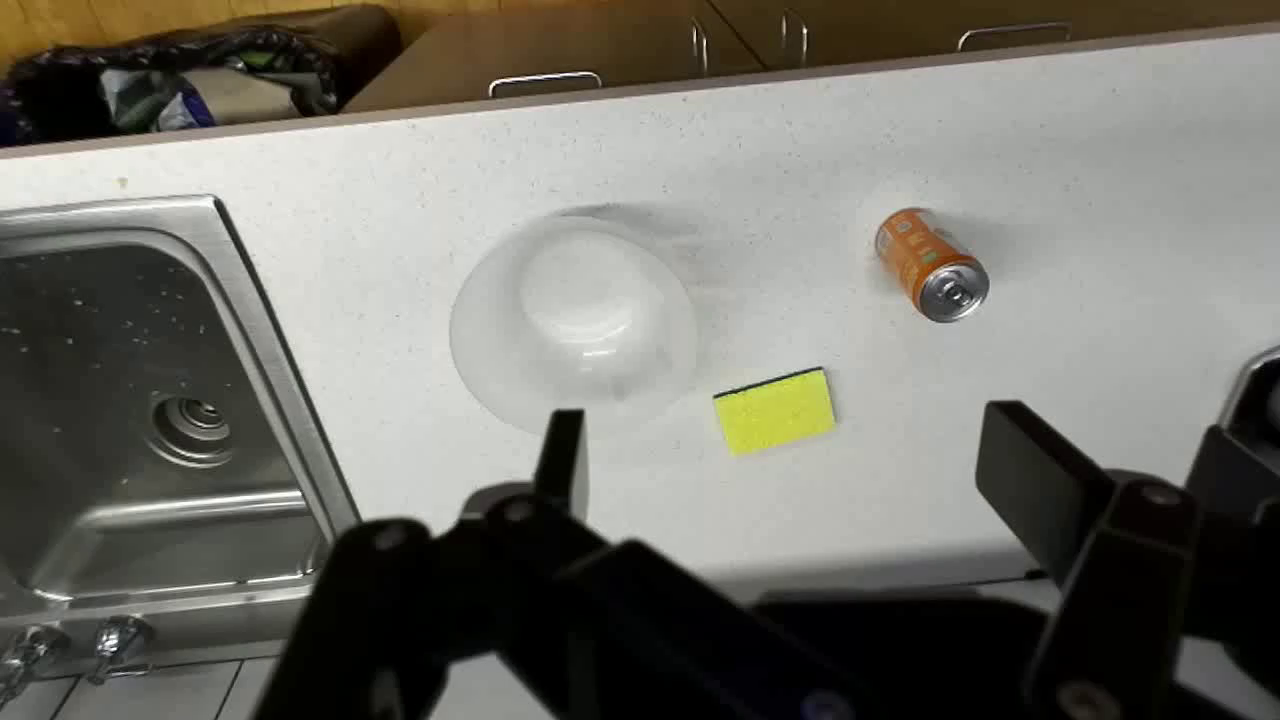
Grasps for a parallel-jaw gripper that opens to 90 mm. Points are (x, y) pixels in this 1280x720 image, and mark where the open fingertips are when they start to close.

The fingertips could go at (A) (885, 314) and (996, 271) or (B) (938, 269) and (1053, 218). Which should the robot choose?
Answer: A

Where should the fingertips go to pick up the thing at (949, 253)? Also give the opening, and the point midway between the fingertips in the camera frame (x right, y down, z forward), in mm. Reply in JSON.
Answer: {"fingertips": [[898, 307], [980, 243]], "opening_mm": 76, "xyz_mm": [230, -68, 574]}

